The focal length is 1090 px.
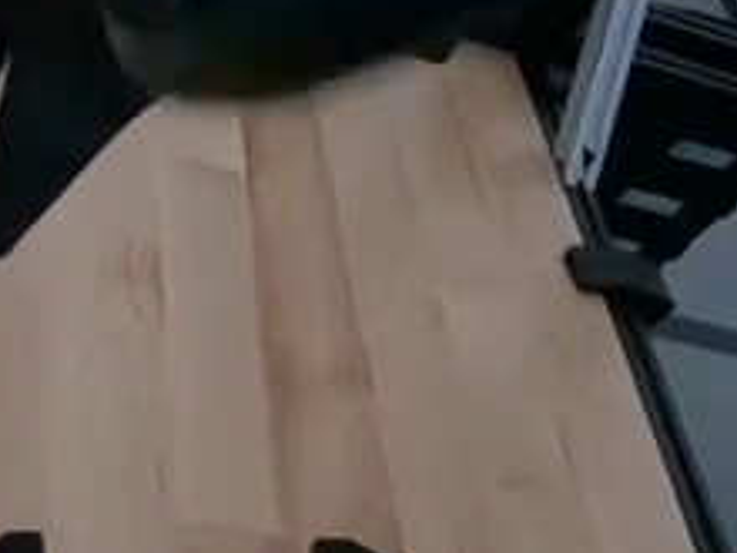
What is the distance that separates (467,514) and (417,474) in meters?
0.025

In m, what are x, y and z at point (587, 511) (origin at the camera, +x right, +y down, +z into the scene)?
(0.090, 0.100, 0.484)

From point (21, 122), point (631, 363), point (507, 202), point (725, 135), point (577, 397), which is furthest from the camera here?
point (725, 135)

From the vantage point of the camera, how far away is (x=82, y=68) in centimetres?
22.6

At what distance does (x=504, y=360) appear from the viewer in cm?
52.1

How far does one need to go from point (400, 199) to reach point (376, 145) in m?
0.036

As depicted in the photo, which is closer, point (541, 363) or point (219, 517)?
point (219, 517)

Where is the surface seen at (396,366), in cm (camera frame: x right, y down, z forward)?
(1.1, 3.9, 48.2)

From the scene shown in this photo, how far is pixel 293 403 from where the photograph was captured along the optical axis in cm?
43.8

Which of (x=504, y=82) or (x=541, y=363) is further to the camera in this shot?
(x=504, y=82)

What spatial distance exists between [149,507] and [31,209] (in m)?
0.160

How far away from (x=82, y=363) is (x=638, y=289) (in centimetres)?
31.2

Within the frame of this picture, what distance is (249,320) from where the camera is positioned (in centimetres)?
45.6

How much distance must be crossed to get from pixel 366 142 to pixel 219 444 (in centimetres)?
22.2

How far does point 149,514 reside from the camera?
36.9 cm

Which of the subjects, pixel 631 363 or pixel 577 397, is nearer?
pixel 577 397

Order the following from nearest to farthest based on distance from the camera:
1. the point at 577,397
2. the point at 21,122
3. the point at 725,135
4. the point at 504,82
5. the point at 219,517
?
the point at 21,122, the point at 219,517, the point at 577,397, the point at 504,82, the point at 725,135

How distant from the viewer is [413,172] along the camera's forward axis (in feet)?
1.912

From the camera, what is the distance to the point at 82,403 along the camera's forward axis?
1.261 feet

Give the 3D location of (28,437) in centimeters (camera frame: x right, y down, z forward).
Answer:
(-11.7, 5.5, 36.4)

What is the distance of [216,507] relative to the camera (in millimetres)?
386

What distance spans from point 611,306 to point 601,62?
14.7 centimetres

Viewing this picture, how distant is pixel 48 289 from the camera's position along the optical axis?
410 millimetres
